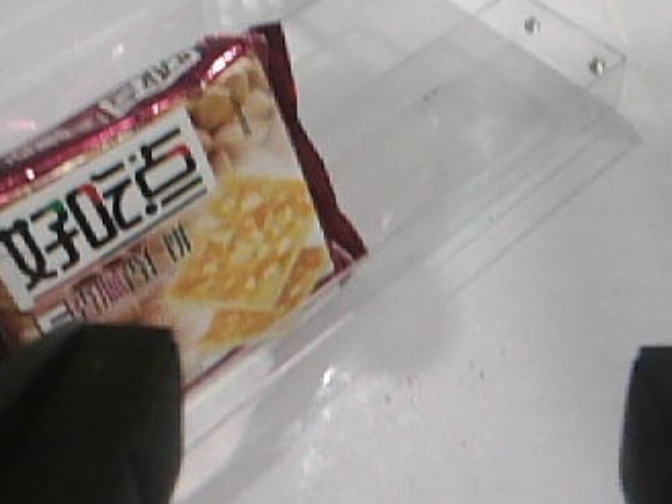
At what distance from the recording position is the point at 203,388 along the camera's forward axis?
41.3cm

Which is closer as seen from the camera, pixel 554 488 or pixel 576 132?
pixel 554 488

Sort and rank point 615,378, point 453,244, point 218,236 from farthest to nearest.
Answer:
point 453,244, point 615,378, point 218,236

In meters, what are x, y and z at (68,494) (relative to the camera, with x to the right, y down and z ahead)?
(-0.022, 0.020, 0.088)

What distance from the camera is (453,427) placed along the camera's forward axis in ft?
1.352

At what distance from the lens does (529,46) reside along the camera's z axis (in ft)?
1.788

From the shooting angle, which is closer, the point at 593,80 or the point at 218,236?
the point at 218,236

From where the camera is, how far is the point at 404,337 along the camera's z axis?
0.439 m

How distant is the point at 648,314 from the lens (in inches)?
17.13

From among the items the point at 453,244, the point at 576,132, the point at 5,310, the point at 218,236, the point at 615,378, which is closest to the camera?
the point at 5,310

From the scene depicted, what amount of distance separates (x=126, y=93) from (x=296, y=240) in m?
0.091

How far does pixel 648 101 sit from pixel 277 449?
26.3 cm

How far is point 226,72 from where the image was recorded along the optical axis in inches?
14.32

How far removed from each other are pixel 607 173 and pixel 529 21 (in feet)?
0.369

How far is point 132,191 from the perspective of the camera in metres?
0.355

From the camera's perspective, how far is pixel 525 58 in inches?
21.22

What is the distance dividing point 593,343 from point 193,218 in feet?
0.588

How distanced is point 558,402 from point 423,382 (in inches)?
2.22

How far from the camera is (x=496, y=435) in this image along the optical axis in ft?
1.338

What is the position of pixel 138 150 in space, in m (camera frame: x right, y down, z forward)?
(-0.068, -0.035, 0.351)

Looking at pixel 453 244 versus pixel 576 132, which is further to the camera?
pixel 576 132

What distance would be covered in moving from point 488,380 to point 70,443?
342 millimetres

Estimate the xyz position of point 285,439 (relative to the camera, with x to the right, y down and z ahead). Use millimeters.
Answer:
(-20, 75, 416)
